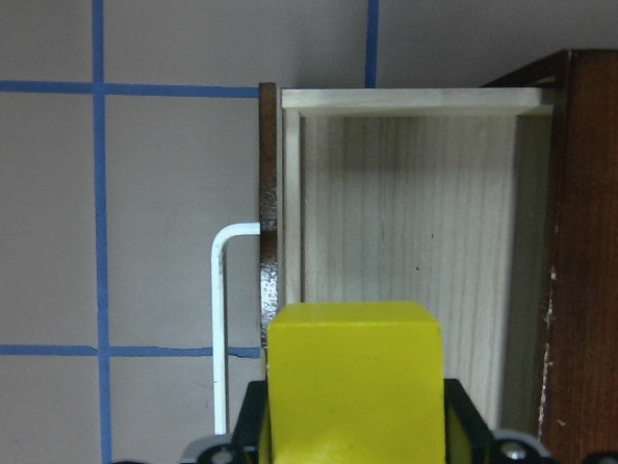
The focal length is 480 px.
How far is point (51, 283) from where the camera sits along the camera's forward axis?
1.454 feet

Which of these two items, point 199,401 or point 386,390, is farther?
point 199,401

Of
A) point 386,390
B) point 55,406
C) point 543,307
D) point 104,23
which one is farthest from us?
point 55,406

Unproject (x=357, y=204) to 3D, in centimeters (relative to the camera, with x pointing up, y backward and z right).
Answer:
(1.8, -32.2, 3.2)

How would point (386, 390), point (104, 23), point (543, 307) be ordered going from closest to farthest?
1. point (386, 390)
2. point (543, 307)
3. point (104, 23)

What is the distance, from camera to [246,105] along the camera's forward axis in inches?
17.00

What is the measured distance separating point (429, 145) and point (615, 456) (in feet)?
0.787

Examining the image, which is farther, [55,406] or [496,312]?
[55,406]

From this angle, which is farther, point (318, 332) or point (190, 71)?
point (190, 71)

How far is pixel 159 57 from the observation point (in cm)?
42.5

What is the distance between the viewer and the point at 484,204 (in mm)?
323

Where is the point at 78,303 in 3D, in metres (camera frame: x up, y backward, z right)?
(-0.066, -0.446, -0.212)

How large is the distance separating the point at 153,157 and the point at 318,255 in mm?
200

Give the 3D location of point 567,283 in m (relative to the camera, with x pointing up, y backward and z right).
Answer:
(-0.026, -0.241, 0.130)

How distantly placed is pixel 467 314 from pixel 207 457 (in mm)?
259

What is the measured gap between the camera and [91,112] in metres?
0.427

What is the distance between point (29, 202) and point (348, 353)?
403 millimetres

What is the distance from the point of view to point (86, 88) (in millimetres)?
425

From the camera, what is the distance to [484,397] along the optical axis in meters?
0.338

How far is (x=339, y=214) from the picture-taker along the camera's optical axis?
32.2 cm

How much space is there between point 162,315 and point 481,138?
0.316m

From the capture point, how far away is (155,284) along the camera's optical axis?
0.447 meters

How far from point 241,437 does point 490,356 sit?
26.0 cm
